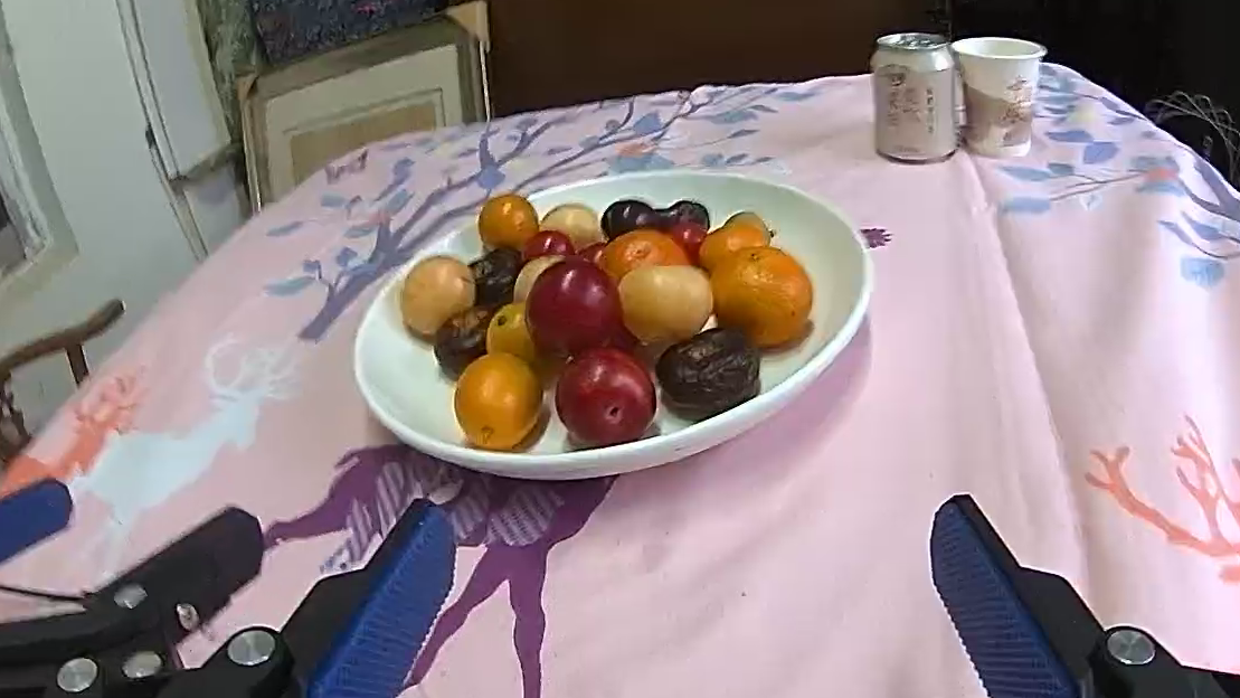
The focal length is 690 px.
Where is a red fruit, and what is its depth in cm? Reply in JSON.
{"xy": [600, 394], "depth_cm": 25.4}
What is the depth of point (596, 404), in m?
0.25
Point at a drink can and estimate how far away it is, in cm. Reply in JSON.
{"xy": [911, 65], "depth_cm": 45.6}
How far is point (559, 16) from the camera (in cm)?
119.0
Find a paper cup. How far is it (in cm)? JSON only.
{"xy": [999, 71], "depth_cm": 44.6}
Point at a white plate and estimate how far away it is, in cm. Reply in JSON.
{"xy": [401, 384], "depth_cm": 31.2}
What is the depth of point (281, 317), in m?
0.42
